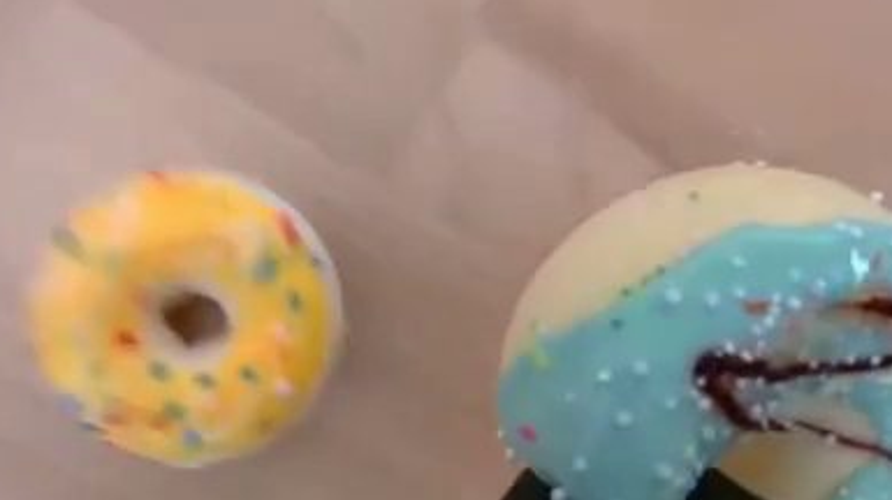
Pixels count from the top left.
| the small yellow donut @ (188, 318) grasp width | 4.7 centimeters |
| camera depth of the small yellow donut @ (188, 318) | 12.9 centimeters |
